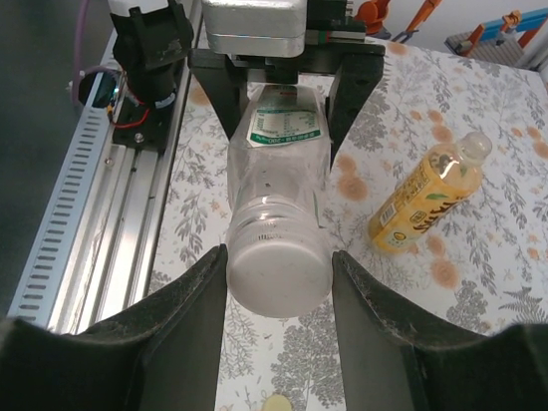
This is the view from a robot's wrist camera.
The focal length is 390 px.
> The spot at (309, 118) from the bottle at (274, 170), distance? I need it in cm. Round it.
It's about 6 centimetres.
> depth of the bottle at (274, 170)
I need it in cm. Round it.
The bottle at (274, 170) sits about 19 centimetres away.
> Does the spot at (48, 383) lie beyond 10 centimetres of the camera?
no
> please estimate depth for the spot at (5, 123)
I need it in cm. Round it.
I'd say 52 centimetres.
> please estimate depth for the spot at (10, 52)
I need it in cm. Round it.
It's roughly 58 centimetres from the lens.
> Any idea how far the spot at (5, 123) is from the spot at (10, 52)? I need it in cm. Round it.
roughly 14 centimetres
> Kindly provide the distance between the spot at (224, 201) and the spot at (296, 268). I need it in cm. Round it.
Roughly 39 centimetres.
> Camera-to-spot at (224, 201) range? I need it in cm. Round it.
Estimated at 52 centimetres.
